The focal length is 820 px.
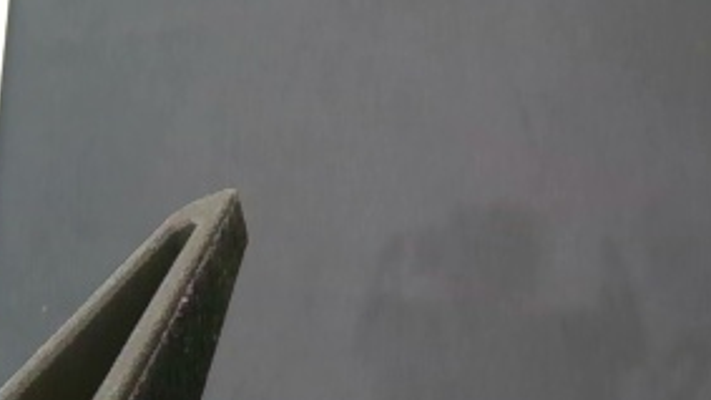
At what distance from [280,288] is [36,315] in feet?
0.411

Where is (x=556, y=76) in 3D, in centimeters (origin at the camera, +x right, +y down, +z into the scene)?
(11.0, -6.7, 43.5)

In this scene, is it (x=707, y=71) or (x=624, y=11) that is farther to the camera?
(x=624, y=11)

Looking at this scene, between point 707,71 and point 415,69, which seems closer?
point 707,71

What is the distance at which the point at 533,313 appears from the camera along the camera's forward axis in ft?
1.252

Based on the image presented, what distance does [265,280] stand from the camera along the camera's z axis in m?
0.421

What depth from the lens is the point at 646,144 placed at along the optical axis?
40.6 cm

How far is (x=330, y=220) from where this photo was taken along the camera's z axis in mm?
427

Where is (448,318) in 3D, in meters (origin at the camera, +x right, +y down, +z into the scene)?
(0.046, 0.057, 0.391)

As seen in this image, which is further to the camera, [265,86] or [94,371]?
[265,86]

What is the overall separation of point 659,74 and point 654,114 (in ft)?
0.083

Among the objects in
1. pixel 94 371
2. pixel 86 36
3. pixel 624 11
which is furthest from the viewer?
pixel 86 36

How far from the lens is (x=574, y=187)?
40.5 cm

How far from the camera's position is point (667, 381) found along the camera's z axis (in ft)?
1.160

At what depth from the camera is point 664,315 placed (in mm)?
366

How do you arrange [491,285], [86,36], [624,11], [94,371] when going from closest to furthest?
[94,371]
[491,285]
[624,11]
[86,36]

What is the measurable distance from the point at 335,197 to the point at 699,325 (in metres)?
0.194

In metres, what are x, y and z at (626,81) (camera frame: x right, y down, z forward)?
(0.146, -0.064, 0.424)

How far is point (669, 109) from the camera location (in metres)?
0.412

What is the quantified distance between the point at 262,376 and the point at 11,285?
14.6 centimetres

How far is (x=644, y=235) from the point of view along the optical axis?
1.265 feet

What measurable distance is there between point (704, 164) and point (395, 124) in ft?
0.536
